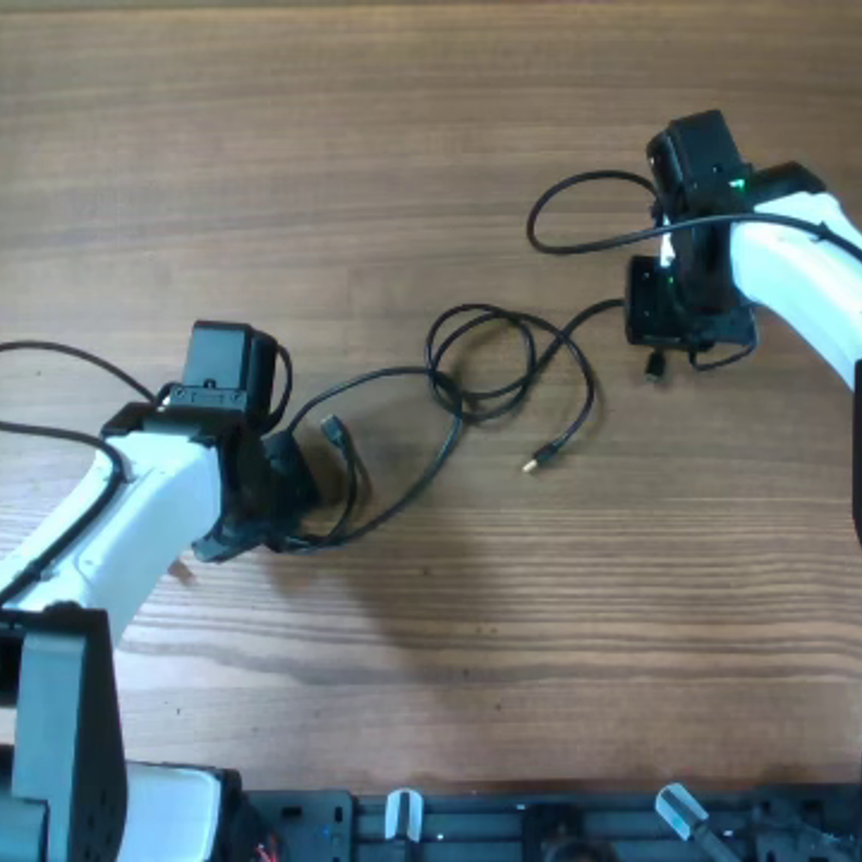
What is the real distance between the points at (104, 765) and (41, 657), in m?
0.06
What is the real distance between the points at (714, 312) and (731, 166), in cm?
11.2
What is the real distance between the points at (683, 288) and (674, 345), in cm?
7.0
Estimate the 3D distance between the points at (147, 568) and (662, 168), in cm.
45.8
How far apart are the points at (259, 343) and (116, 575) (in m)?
0.27
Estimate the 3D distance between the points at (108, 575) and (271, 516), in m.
0.30
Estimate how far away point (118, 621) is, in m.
0.51
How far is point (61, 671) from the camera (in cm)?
43.6
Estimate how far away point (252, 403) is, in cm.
73.1
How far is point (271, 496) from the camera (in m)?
0.78
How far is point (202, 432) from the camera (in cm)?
62.7
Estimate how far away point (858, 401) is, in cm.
52.7
